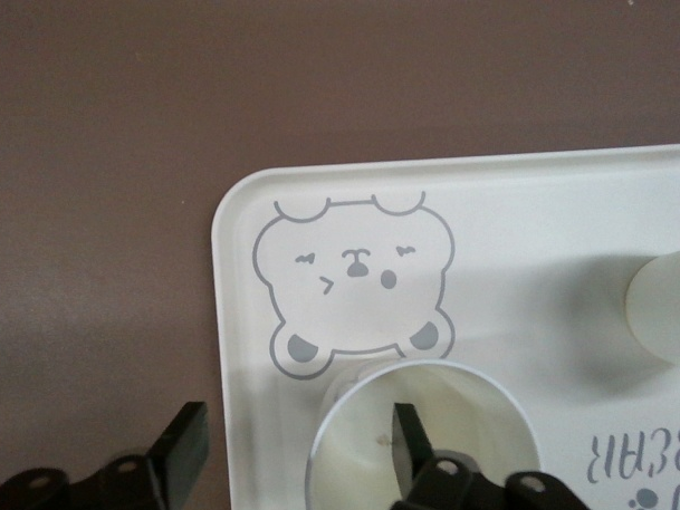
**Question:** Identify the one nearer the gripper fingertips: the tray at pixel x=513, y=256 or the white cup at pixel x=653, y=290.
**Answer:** the tray

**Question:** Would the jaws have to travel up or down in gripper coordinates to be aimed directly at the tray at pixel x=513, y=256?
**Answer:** up

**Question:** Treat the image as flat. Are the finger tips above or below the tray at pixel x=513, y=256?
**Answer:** below

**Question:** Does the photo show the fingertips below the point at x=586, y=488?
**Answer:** no

